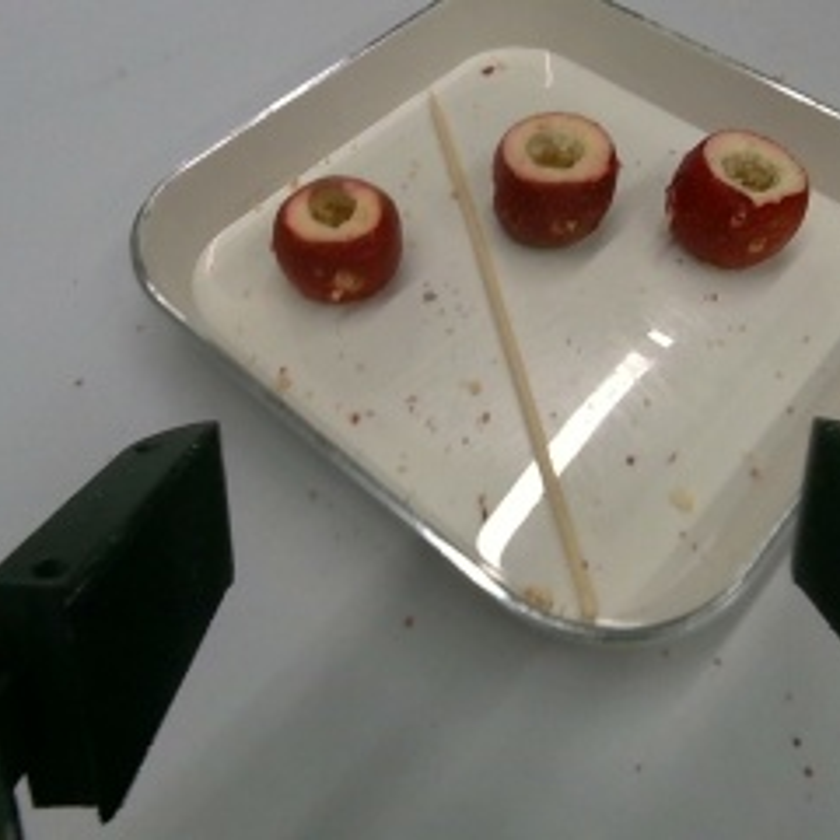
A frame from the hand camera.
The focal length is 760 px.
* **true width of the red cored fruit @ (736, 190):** 3 centimetres
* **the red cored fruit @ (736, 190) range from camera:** 17 centimetres
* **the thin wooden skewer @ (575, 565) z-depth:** 15 centimetres
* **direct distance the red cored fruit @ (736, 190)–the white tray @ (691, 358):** 4 centimetres
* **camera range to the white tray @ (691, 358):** 17 centimetres
